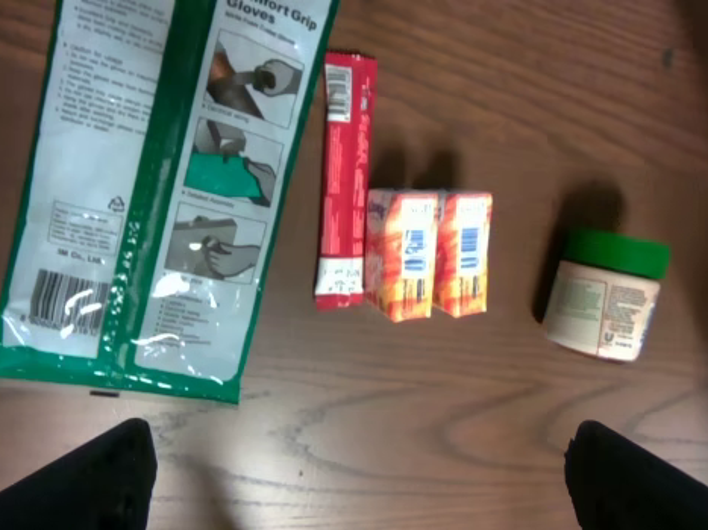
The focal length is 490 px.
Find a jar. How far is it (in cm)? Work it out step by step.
Pixel: (611, 273)
Edges: (588, 352), (621, 236)
Size in the image = √((621 - 588)² + (352 - 236)²) = 121 px
True size ≈ 8.1 cm
Depth = focal length × true size / size in the image = 490 × 8.1 / 121 = 32.8 cm
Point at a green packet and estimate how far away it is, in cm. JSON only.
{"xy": [179, 84], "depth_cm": 26.0}
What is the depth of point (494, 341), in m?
0.374
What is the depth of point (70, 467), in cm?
7.1
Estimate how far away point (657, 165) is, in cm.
38.6
